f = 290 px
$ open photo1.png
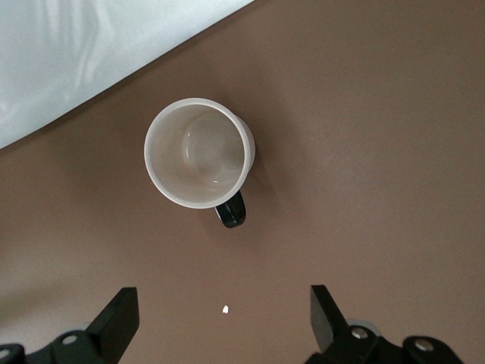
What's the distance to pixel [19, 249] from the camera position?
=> About 0.394 m.
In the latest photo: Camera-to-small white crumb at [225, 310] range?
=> About 0.366 m.
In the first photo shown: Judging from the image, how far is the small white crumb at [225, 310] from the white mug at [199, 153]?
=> About 0.196 m.
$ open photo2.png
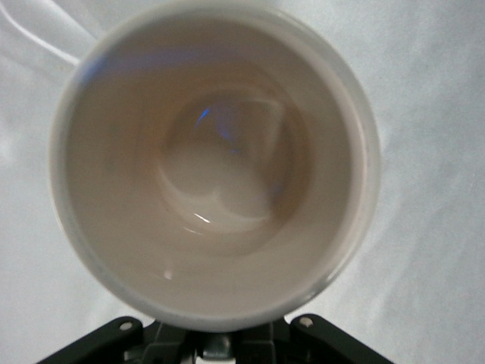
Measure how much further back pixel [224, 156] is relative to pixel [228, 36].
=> About 0.059 m.
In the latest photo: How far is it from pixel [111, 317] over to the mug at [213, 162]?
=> About 0.146 m.
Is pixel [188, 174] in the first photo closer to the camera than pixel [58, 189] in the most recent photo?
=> No.
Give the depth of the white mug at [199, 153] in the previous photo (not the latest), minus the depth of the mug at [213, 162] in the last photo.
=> 0.175 m.
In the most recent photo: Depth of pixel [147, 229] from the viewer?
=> About 0.125 m.
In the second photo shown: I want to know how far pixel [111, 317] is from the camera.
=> About 0.215 m.
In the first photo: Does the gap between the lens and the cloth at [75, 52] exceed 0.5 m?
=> No.
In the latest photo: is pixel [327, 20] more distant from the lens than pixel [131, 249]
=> Yes.
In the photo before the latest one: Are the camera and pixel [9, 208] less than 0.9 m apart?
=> Yes.
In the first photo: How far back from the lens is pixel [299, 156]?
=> About 0.325 m.
